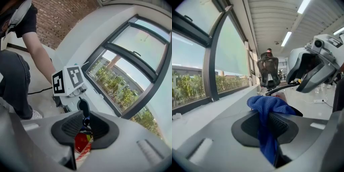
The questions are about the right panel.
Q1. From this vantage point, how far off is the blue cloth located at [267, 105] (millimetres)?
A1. It's about 91 millimetres away.

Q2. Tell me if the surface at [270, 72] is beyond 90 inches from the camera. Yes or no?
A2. no

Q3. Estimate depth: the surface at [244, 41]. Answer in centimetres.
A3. Somewhere near 190 centimetres.

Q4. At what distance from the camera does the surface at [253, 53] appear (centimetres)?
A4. Close to 292 centimetres.

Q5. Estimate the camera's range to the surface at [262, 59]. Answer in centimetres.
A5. Estimated at 109 centimetres.

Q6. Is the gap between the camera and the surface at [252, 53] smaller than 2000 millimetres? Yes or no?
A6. no

